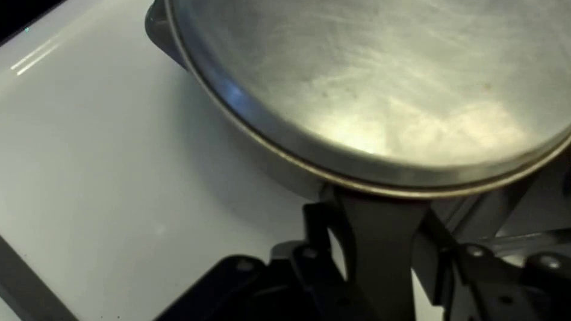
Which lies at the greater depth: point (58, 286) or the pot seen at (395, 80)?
Point (58, 286), by depth.
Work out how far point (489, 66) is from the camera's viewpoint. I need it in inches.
The camera is 5.6 in from point (489, 66).
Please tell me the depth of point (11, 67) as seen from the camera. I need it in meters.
Estimated at 0.276 m.
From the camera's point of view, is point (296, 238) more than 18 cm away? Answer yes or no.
yes
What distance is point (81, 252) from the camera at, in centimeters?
Point (81, 252) sits about 23.4 cm away.
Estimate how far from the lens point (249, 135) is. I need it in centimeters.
Looks like 14.1 cm.
